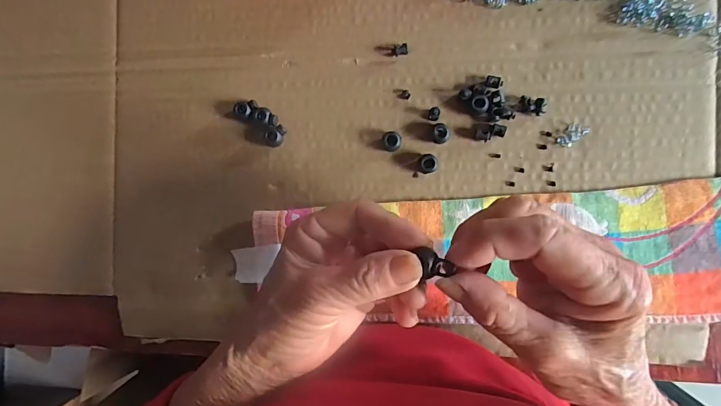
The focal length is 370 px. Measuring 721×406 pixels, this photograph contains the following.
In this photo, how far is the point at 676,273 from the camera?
262 mm

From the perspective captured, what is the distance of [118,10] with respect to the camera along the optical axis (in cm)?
32.2

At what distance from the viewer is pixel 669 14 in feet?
0.85

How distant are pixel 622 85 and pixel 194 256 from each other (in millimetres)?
363

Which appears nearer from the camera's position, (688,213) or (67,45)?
(688,213)

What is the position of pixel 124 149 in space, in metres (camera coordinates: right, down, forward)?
(-0.205, -0.047, 0.326)

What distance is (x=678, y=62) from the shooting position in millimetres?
264

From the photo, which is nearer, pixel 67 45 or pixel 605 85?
pixel 605 85

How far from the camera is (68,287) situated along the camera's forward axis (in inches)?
13.08

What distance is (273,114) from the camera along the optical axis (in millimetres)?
303

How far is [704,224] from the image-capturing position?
0.850ft

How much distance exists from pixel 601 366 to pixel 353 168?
0.20 m

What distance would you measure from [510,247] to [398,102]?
0.558 ft

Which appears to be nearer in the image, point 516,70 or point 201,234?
point 516,70

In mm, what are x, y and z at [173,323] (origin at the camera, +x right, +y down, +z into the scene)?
(-158, 101, 317)

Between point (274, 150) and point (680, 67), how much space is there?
31.0 cm

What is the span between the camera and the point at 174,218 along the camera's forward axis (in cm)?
32.0

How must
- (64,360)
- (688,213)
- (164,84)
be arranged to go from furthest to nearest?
(64,360) > (164,84) > (688,213)

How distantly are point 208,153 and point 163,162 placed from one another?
0.131ft

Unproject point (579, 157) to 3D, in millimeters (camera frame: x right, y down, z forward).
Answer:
(164, -35, 275)

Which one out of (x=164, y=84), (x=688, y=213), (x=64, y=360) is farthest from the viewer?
(x=64, y=360)

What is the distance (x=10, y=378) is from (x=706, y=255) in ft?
4.39

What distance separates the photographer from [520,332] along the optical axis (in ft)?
0.54
